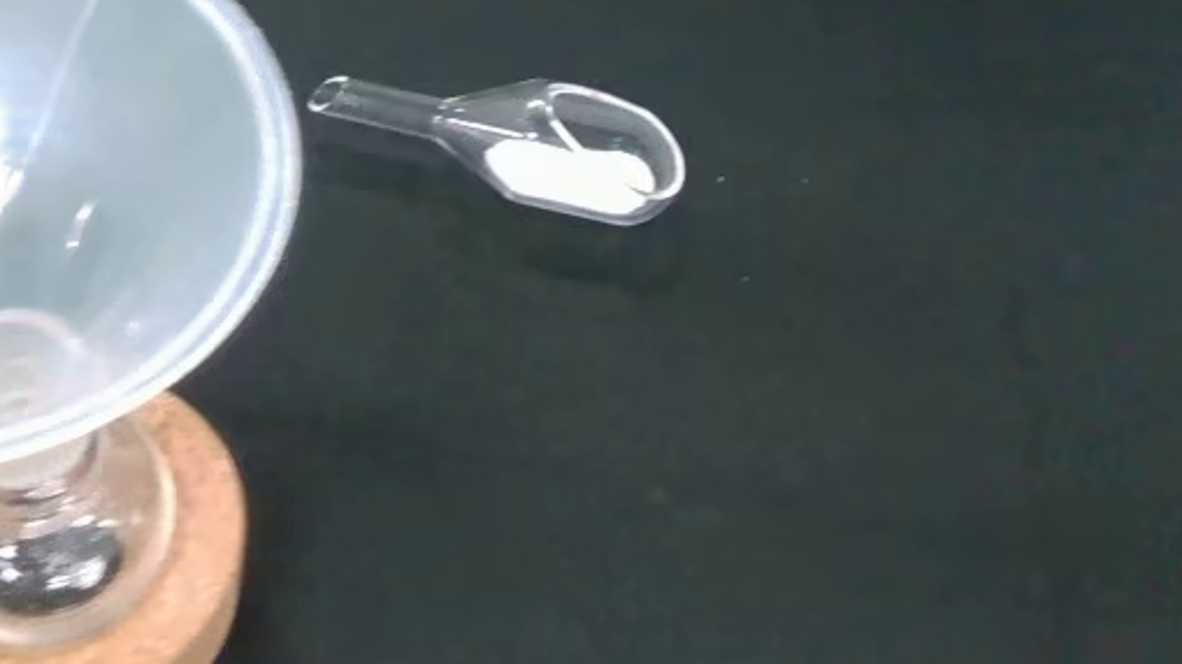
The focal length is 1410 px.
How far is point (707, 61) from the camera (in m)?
0.453
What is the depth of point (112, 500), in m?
0.267
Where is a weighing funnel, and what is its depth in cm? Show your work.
Position in the image: (551, 161)
Opposite edges: (318, 87), (683, 178)
Size in pixels = sqrt((683 - 318)^2 + (178 - 87)^2) = 376 px
True size ≈ 10.9 cm
Distance = focal length * true size / size in pixels = 1410 * 10.9 / 376 = 40.9 cm
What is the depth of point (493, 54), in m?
0.433
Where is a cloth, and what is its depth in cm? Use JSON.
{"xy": [964, 556], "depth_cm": 37.0}
